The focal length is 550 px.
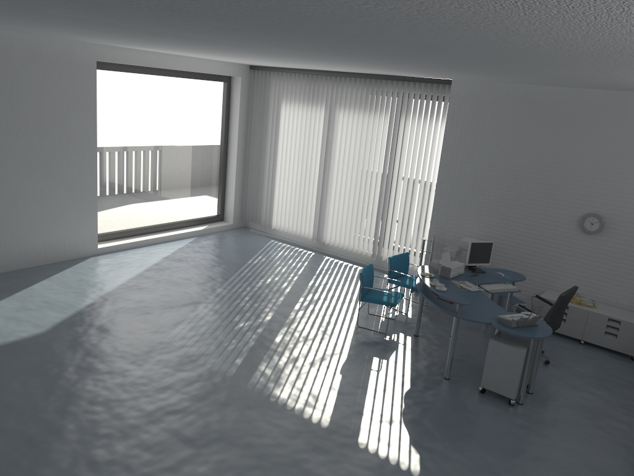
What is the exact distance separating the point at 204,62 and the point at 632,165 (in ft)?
22.5

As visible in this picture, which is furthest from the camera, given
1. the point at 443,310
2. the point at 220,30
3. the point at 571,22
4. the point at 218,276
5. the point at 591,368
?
the point at 218,276

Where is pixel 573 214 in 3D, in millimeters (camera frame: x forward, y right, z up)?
(7398, 3458, 313)

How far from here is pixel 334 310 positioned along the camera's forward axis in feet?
24.4

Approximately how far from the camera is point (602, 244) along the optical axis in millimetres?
7242

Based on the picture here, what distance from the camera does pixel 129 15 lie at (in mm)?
3611

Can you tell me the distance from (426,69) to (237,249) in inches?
193

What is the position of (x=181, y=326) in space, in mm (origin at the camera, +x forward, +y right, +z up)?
(6528, -1609, -1049)

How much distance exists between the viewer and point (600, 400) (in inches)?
227

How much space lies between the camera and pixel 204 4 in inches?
108

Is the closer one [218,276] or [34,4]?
[34,4]

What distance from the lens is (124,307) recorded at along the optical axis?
689 cm

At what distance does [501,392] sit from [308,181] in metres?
5.70

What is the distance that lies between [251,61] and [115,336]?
4786 mm

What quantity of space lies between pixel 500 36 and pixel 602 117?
4967 millimetres

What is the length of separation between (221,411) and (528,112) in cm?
564

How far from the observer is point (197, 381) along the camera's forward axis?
5366 millimetres

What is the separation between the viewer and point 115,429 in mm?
4519

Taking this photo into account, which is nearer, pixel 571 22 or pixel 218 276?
pixel 571 22

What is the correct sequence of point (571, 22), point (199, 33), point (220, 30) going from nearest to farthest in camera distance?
point (571, 22), point (220, 30), point (199, 33)

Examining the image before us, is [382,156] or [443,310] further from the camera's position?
[382,156]

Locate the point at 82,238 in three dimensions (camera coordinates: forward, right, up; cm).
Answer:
(850, -363, 0)

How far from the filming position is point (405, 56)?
473 centimetres
